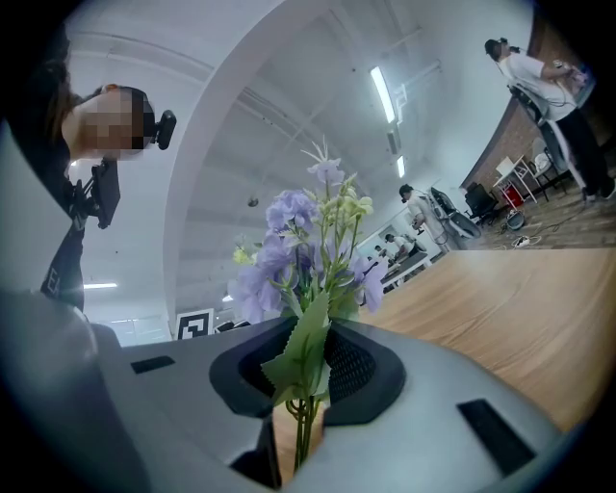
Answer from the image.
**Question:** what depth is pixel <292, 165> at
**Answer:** 2.91 m

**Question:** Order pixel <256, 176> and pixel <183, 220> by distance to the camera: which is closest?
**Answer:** pixel <183, 220>

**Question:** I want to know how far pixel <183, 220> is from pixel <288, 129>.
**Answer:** 2.16 m

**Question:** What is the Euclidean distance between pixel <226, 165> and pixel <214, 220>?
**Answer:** 1.39 m

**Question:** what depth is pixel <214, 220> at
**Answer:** 3.02 m

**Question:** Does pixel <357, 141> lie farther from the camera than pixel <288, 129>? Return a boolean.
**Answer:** true

